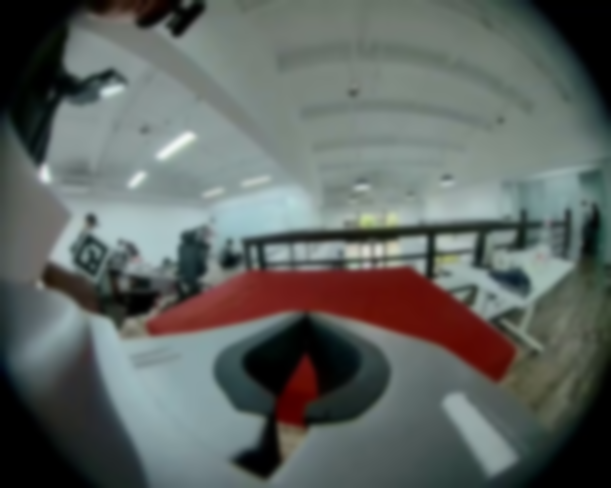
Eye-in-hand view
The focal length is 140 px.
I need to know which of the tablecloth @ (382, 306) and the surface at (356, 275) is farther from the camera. the surface at (356, 275)
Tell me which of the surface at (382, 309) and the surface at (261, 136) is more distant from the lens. the surface at (261, 136)
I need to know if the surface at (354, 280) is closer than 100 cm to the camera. yes
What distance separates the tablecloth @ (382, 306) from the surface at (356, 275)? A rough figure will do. 36 cm
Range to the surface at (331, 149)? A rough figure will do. 419 cm
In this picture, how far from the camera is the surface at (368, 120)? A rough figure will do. 287 cm
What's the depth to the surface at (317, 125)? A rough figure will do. 313 cm
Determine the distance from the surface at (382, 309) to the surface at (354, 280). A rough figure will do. 31 cm
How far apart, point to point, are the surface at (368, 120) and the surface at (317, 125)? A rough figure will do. 133 cm
